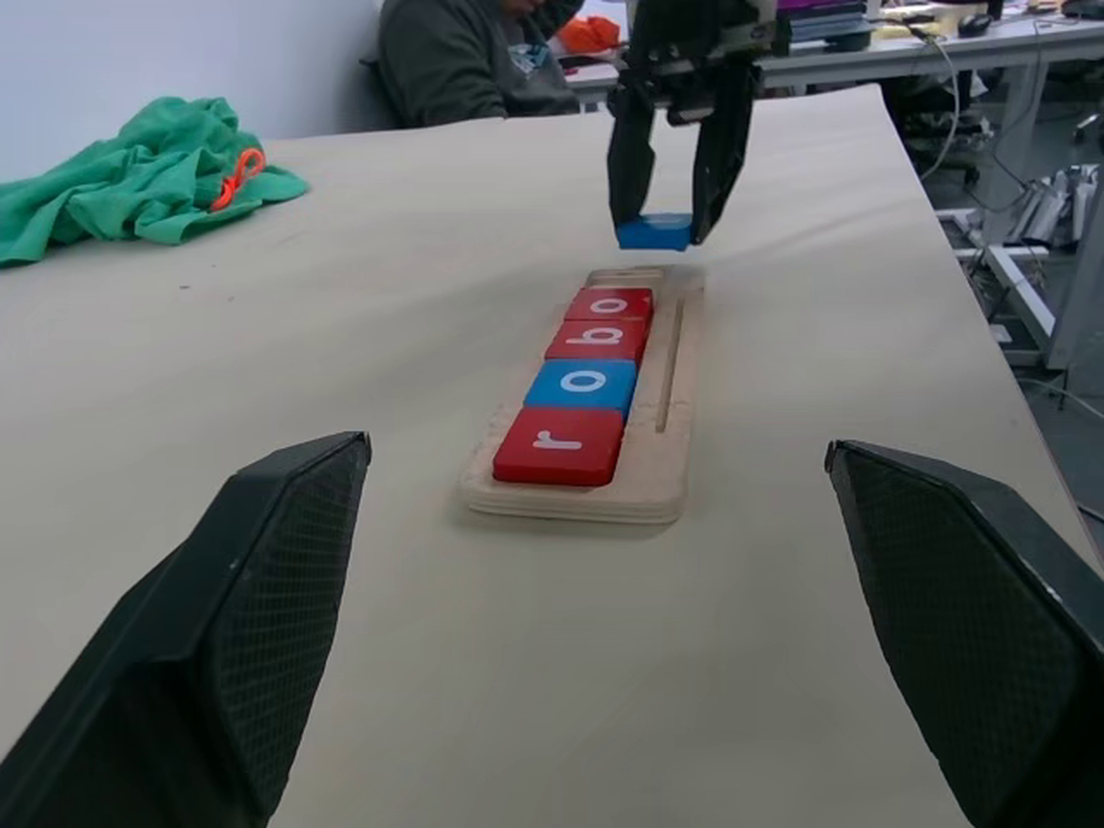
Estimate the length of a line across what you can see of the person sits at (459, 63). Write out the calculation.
Actual size ≈ 27.5 cm
Edges: (376, 63), (558, 63)
Size in pixels = 558 − 376 = 182 px
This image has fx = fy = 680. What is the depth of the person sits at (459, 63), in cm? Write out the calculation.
Depth = focal length × actual size ÷ size in pixels = 680 × 27.5 ÷ 182 = 102.7 cm
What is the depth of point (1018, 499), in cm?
7.2
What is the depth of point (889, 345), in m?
0.24
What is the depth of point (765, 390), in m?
0.23
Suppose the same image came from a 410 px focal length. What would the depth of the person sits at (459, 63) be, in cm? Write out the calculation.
Depth = focal length × actual size ÷ size in pixels = 410 × 27.5 ÷ 182 = 62.0 cm
